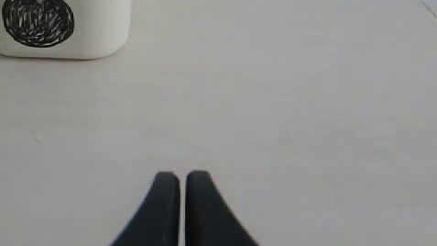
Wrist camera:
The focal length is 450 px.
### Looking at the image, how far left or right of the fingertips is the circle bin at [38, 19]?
Left 14.1 cm

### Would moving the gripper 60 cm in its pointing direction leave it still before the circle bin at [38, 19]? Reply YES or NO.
NO

